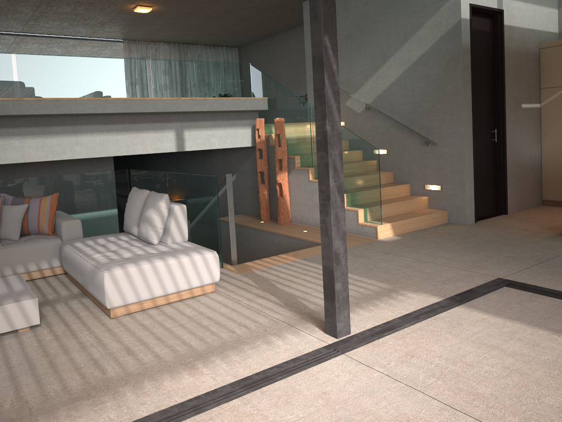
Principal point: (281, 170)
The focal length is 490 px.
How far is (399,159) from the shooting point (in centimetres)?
747

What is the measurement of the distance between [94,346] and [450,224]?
16.4ft

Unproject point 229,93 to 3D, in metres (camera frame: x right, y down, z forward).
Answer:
(-0.81, -1.20, 7.57)

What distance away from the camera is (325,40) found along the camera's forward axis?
309 centimetres

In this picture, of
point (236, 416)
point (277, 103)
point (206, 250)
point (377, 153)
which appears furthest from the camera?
point (277, 103)

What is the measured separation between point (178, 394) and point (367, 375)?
1067mm

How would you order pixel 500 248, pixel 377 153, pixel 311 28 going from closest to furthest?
pixel 311 28, pixel 500 248, pixel 377 153

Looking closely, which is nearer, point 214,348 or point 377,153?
point 214,348

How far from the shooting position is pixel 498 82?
7.09m

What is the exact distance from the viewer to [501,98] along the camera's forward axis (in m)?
7.08

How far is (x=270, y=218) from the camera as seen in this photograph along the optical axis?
7990 millimetres

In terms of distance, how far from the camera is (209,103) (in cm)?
715

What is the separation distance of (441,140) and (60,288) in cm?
513

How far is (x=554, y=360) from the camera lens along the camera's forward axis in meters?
2.83

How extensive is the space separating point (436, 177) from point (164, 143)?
3962mm

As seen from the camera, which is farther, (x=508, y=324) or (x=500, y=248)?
(x=500, y=248)

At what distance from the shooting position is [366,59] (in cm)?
784

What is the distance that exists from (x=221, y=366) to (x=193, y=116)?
4917mm

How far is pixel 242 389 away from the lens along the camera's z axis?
104 inches

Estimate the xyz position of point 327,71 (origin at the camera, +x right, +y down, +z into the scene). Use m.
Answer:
(0.30, -0.63, 3.11)

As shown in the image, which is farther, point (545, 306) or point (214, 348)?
point (545, 306)

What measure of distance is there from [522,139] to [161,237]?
18.6ft

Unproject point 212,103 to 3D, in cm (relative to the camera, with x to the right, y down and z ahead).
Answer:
(-102, -99, 718)
